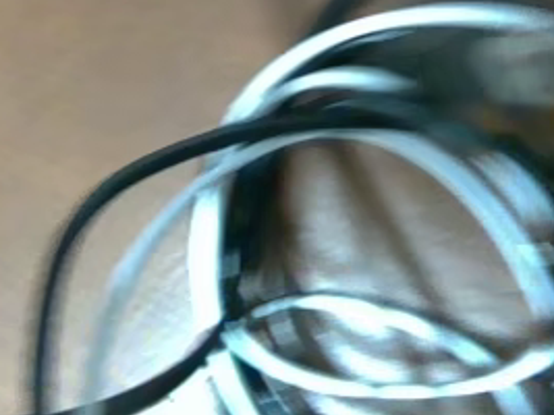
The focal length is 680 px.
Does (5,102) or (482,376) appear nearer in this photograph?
(482,376)

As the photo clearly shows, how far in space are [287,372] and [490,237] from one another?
58mm

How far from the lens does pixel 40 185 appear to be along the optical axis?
0.207 metres

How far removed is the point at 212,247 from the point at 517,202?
0.232 ft

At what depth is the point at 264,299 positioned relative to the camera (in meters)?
0.177

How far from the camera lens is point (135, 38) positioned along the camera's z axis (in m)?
0.190

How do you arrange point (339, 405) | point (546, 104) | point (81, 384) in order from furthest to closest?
point (81, 384)
point (339, 405)
point (546, 104)

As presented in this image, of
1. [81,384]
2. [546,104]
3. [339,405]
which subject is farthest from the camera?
[81,384]

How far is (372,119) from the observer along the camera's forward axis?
5.96 inches

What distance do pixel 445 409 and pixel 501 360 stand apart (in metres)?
0.017

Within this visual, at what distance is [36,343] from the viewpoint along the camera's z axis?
0.210 metres

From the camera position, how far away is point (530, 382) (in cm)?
15.3

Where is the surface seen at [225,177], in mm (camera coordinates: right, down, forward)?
(-13, -7, 164)

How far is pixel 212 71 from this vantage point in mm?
181

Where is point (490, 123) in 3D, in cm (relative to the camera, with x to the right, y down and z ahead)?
(4.7, -1.9, 15.3)

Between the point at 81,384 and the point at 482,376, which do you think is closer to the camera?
the point at 482,376

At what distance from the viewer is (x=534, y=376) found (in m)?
0.153

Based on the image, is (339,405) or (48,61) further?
(48,61)

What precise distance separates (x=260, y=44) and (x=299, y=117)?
3.4 centimetres

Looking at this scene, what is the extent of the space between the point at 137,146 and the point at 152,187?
1.3 centimetres

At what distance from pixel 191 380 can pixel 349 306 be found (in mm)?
51

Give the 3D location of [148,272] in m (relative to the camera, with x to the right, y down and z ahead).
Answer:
(-0.037, 0.019, 0.192)

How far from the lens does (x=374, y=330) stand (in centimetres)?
16.6
